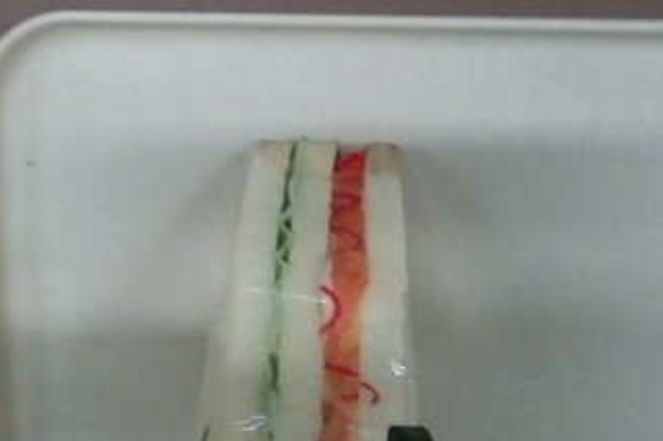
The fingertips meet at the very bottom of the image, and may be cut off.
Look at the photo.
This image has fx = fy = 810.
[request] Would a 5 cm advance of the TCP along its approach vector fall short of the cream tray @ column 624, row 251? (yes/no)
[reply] Yes
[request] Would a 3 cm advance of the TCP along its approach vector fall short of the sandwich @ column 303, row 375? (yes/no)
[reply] Yes
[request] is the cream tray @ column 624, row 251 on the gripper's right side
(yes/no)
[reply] Yes
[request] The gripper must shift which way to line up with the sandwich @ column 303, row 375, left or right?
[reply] Right, judging by the image.
